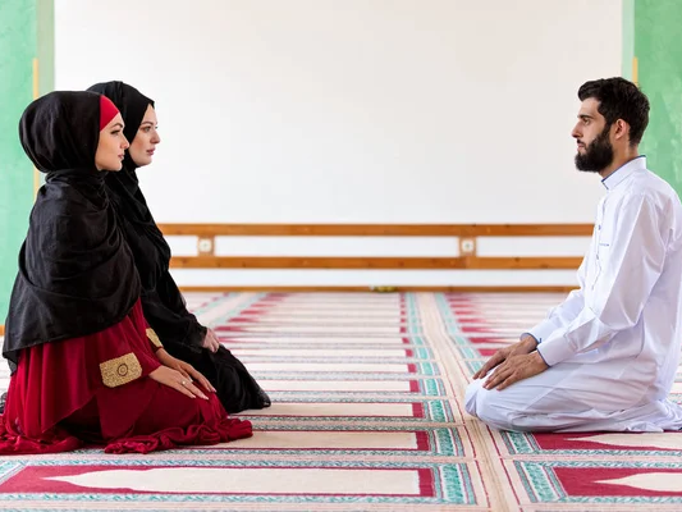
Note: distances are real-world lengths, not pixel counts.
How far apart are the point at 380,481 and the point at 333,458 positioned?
25 centimetres

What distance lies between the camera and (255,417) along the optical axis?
3067mm

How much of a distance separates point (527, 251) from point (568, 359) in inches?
212

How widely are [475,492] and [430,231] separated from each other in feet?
19.6

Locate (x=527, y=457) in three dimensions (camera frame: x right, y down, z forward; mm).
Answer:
(482, 520, 2538)

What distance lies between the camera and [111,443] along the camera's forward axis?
256cm

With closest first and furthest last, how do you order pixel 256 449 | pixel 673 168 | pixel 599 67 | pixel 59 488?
pixel 59 488, pixel 256 449, pixel 673 168, pixel 599 67

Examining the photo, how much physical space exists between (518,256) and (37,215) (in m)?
6.02

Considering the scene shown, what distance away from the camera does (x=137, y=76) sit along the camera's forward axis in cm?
813

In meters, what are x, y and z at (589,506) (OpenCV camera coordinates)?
(0.53, 0.53, 2.09)

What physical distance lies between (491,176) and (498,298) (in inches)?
42.7

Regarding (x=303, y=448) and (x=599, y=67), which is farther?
(x=599, y=67)

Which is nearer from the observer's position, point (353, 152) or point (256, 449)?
point (256, 449)

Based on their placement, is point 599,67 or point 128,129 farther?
point 599,67

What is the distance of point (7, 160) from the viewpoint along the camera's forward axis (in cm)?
515

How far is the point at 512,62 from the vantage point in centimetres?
804

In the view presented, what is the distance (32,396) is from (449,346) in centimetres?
264

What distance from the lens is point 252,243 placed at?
819 cm

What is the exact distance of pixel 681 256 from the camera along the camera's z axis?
281 cm

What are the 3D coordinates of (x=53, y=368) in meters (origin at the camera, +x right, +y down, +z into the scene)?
(-0.75, 0.29, 2.55)

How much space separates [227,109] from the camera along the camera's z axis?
8113 mm

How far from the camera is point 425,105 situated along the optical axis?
8.07m

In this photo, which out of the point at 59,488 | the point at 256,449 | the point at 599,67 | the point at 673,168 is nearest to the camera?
the point at 59,488
